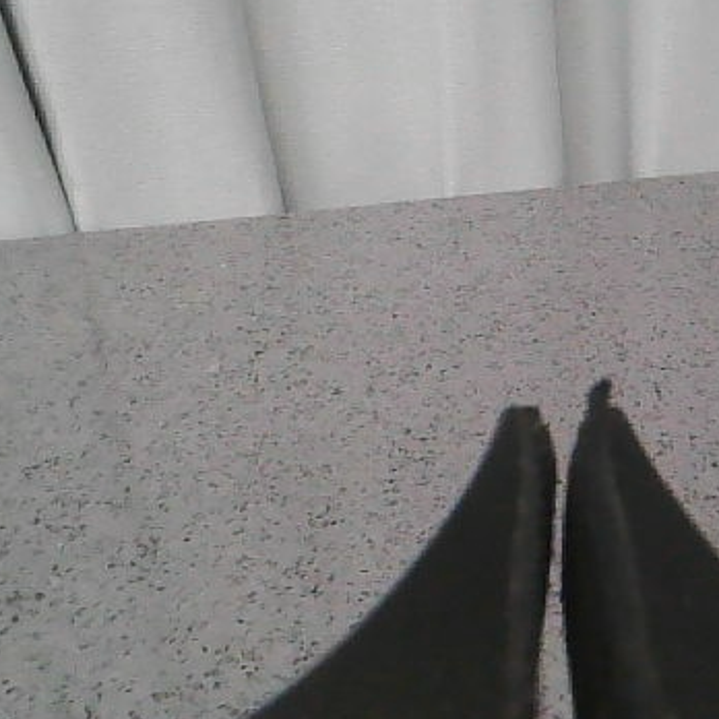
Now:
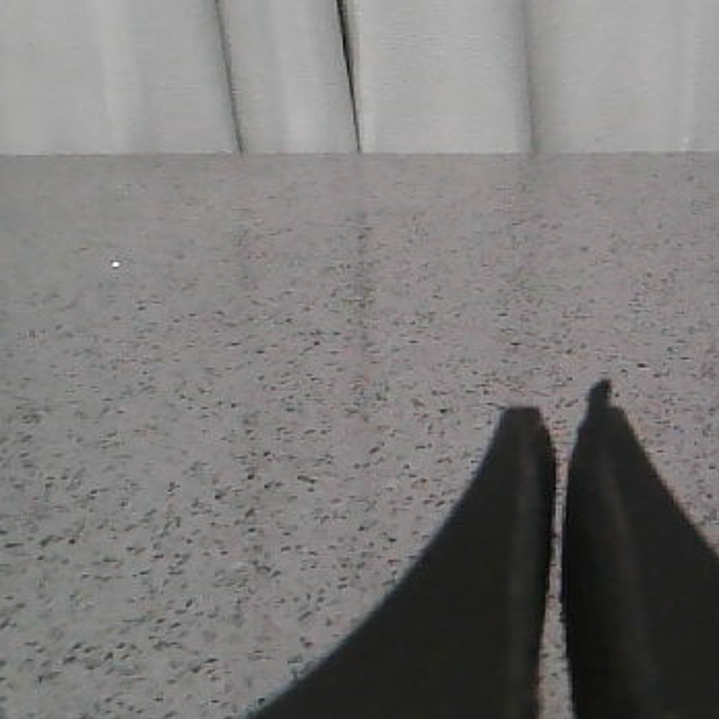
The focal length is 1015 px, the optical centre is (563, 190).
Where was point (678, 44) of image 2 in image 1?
[433, 82]
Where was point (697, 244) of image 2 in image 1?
[460, 362]
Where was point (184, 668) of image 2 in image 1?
out of view
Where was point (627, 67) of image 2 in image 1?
[379, 106]
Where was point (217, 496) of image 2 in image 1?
out of view
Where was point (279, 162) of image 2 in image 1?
out of view
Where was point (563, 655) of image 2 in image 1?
on the gripper
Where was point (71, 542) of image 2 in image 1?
out of view
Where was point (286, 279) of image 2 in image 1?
out of view
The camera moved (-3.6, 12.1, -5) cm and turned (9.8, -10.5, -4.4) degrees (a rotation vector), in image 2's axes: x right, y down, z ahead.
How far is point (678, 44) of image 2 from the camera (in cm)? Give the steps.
In image 1: (433, 82)
Lens distortion: small
With the camera's turn undone = (433, 82) rotated by (-9.8, 10.5, 4.4) degrees = (622, 254)
Disparity in y = 254 - 44 = 210 px
Pixels from centre = 254 - 190 = 64 px
Depth = (focal length * move down - pixels from centre * move ahead) / disparity = (1015 * 12.1 - 64 * (-5)) / 210 = (12281.5 - (-320)) / 210 = 12601.5 / 210 = 60.0 cm
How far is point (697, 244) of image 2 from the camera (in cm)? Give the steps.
In image 1: (460, 362)
Lens distortion: small
With the camera's turn undone = (460, 362) rotated by (-9.8, 10.5, 4.4) degrees = (626, 546)
Disparity in y = 546 - 244 = 302 px
Pixels from centre = 546 - 190 = 356 px
Depth = (focal length * move down - pixels from centre * move ahead) / disparity = (1015 * 12.1 - 356 * (-5)) / 302 = (12281.5 - (-1780)) / 302 = 14061.5 / 302 = 46.6 cm
